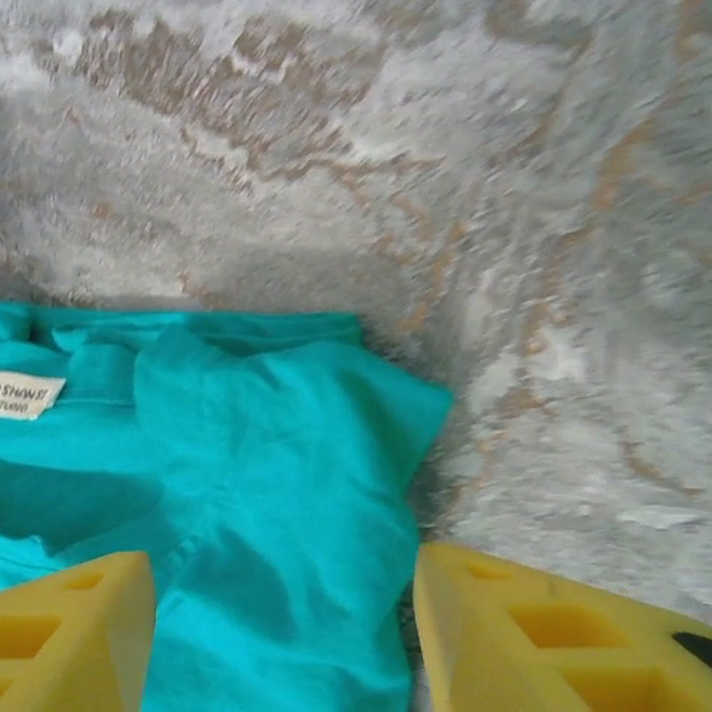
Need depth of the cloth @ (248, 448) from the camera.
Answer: Approx. 6in.
